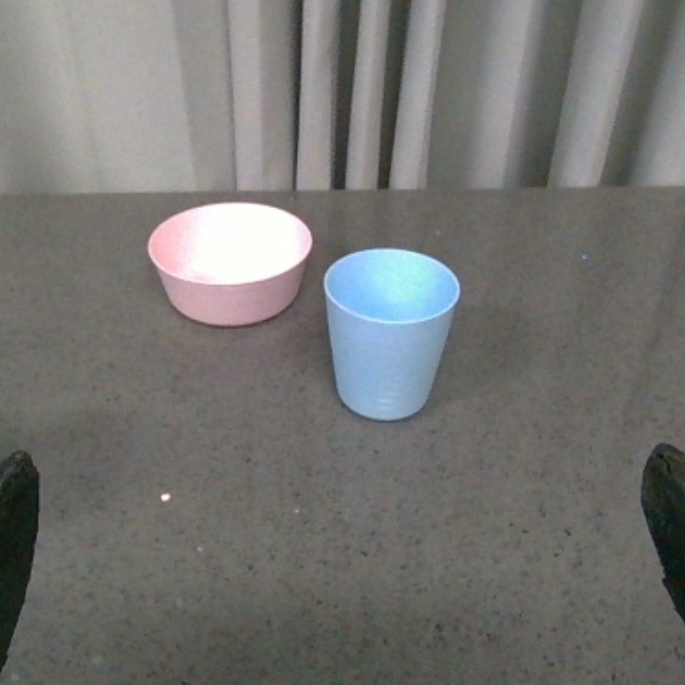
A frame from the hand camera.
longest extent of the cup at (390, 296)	10.4 cm
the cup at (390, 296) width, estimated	6.5 cm
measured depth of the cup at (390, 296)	45.6 cm
